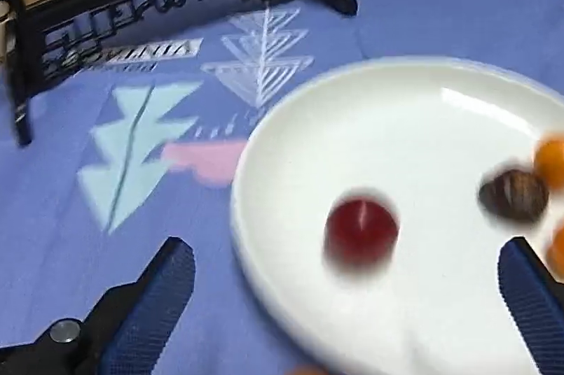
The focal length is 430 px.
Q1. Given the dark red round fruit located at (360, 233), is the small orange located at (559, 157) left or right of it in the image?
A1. right

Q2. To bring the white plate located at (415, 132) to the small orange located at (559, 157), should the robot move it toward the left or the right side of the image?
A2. right

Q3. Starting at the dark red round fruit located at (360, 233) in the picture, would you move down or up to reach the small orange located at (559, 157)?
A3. up

